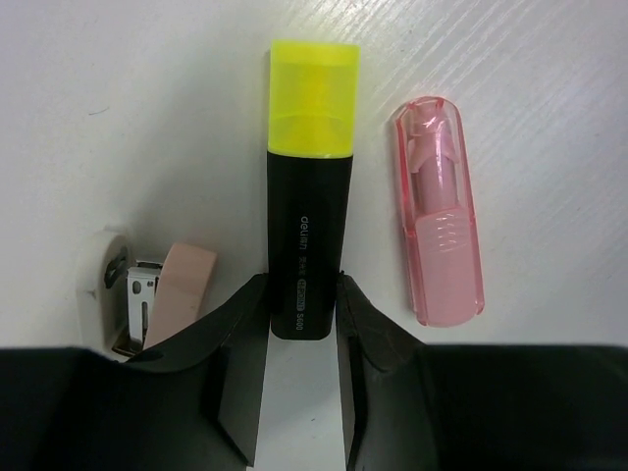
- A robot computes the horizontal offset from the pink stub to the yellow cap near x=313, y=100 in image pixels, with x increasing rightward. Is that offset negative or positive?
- negative
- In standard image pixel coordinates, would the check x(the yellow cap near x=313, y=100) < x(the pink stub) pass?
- yes
